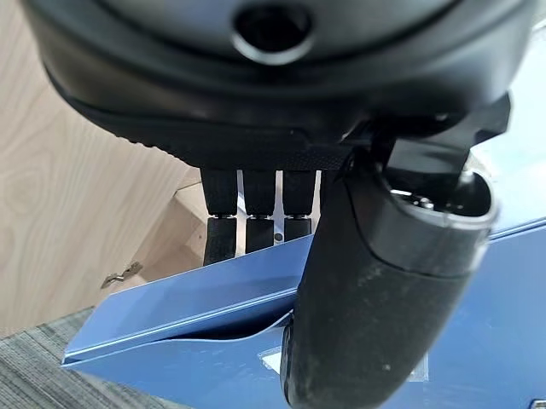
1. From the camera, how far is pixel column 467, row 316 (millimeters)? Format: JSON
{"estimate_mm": 128}
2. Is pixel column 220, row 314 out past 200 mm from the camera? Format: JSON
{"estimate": false}
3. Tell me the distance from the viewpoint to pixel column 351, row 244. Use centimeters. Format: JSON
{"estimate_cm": 6.5}
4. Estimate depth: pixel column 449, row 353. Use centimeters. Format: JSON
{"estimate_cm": 14.7}
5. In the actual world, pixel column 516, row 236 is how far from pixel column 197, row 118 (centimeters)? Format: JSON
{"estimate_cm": 12.2}
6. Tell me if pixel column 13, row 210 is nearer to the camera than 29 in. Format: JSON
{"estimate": true}
